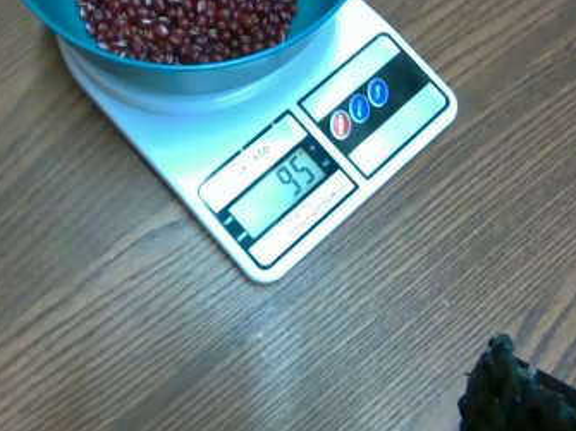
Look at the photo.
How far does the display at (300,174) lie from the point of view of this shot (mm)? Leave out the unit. 292
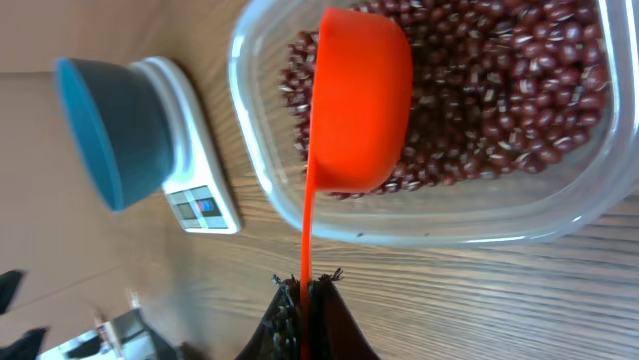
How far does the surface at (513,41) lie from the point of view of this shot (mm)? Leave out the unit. 124
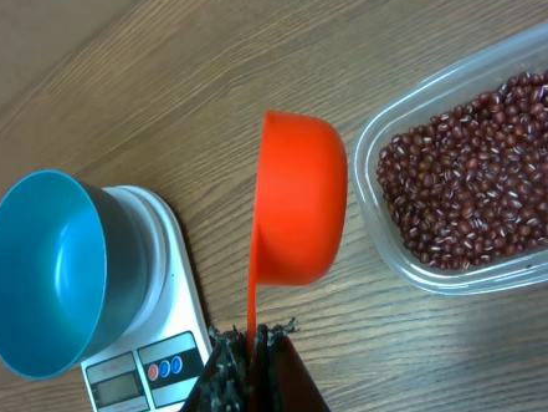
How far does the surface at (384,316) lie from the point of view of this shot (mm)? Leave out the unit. 294
